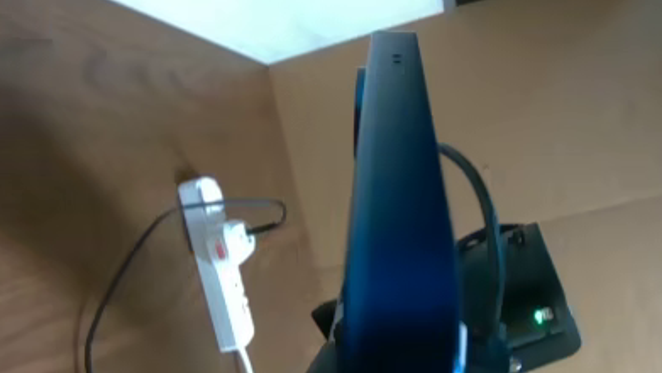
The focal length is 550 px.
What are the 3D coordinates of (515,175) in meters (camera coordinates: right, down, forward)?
(0.329, -0.020, 0.953)

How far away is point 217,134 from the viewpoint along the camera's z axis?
0.793 meters

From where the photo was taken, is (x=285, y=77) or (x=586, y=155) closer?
(x=586, y=155)

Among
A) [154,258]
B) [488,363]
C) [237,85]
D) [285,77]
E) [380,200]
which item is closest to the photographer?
[380,200]

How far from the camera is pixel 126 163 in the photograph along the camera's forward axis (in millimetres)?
574

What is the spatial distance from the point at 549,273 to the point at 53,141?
1.357 ft

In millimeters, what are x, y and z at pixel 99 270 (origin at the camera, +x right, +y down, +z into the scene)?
(-201, 73, 500)

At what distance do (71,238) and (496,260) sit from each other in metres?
0.366

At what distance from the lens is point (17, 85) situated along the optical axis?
1.503ft

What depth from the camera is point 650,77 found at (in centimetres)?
87.4

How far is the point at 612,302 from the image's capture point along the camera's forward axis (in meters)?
0.926

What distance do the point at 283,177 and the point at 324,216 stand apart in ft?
0.356

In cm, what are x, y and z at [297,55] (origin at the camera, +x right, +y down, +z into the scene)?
(-6.2, -24.9, 104.8)

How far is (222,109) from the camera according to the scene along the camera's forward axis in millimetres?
826

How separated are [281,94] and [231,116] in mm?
228

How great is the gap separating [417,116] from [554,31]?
36.73 inches

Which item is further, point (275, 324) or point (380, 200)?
point (275, 324)

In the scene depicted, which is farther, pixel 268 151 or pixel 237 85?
pixel 268 151

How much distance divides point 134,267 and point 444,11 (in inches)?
27.30

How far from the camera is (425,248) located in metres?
0.067

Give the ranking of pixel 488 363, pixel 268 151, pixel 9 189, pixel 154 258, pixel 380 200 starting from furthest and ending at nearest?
pixel 268 151 > pixel 154 258 > pixel 9 189 > pixel 488 363 > pixel 380 200

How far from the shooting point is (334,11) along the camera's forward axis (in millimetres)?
838

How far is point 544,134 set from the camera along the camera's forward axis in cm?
93.3
